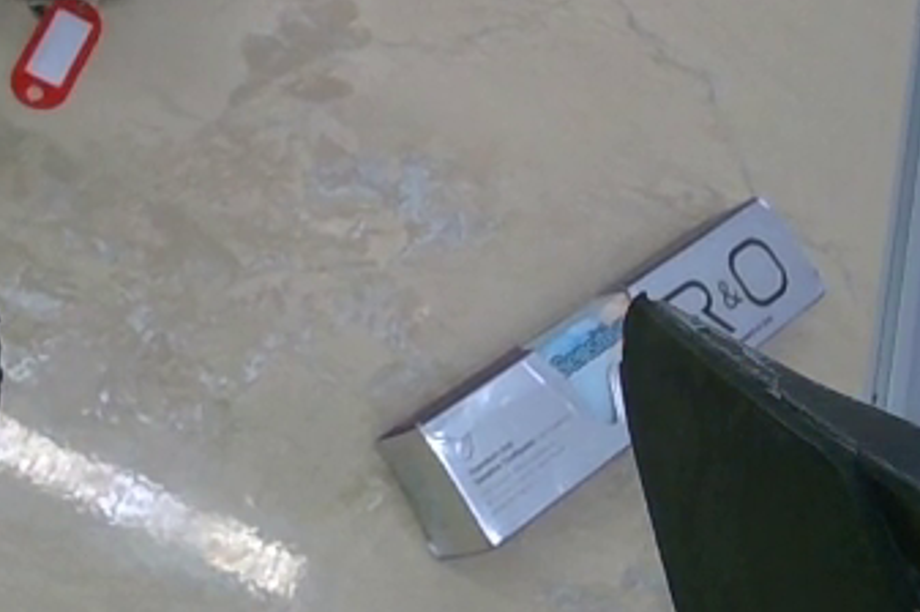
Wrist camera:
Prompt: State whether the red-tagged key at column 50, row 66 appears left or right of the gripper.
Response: Left.

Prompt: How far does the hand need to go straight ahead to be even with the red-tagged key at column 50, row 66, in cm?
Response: 21.5 centimeters.

